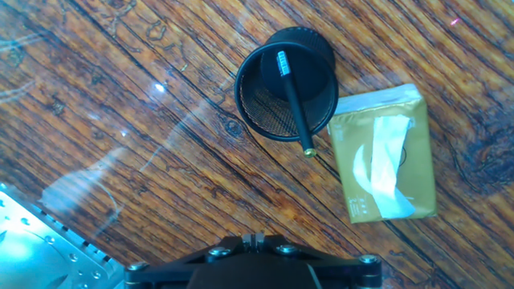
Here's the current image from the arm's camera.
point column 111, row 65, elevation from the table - 0.0 inches.
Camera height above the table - 15.5 inches.
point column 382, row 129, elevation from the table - 2.4 inches.
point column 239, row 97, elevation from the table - 3.8 inches.
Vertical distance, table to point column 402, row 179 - 2.2 inches.
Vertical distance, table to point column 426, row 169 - 2.1 inches.
